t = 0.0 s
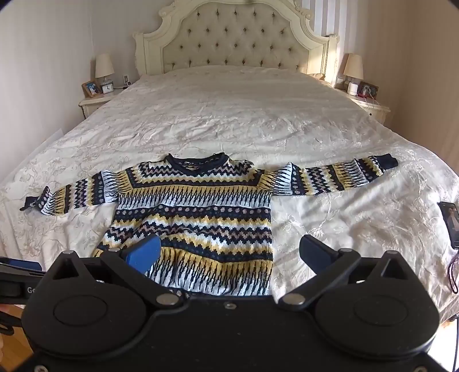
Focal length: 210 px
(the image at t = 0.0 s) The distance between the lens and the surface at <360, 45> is 1.427 m.
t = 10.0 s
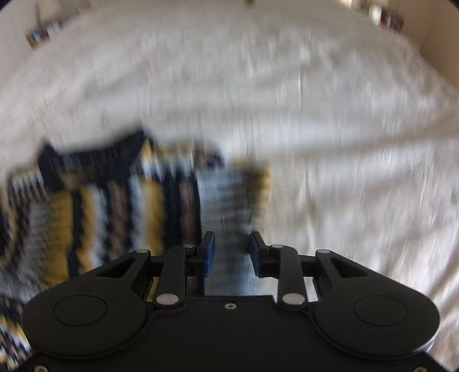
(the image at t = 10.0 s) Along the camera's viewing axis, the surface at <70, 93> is 0.305 m out.
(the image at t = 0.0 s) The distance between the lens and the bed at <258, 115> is 0.960 m.
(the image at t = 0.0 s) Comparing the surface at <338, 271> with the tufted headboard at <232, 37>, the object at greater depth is the tufted headboard at <232, 37>.
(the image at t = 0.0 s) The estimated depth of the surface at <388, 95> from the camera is 1.663 m.
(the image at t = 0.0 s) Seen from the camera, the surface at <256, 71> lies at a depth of 1.493 m.
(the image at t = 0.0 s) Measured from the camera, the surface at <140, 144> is 0.727 m away.
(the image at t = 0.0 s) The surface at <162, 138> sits 0.768 m from the camera.
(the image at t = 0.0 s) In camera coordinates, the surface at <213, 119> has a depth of 0.904 m.
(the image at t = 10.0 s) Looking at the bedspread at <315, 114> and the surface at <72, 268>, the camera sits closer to the surface at <72, 268>.
